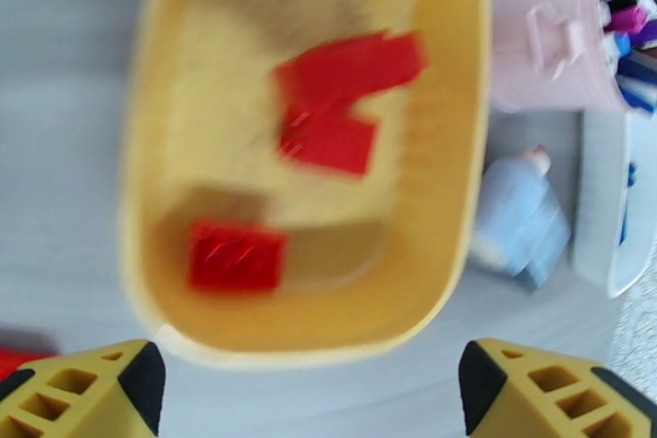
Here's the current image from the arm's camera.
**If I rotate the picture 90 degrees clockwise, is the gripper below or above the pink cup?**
above

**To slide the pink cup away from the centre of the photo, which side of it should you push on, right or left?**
left

